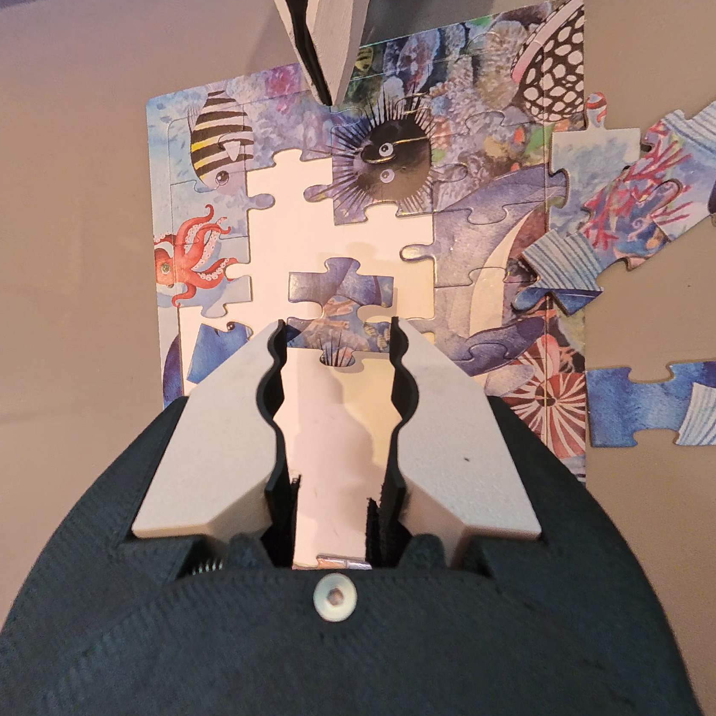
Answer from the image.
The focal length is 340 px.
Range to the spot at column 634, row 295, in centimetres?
15 cm
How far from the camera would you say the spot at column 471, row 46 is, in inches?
6 in
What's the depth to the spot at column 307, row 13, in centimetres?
12 cm
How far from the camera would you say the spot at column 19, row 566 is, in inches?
9 in
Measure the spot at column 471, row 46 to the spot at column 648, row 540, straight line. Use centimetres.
23 cm
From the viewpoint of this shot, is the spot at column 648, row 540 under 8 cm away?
no
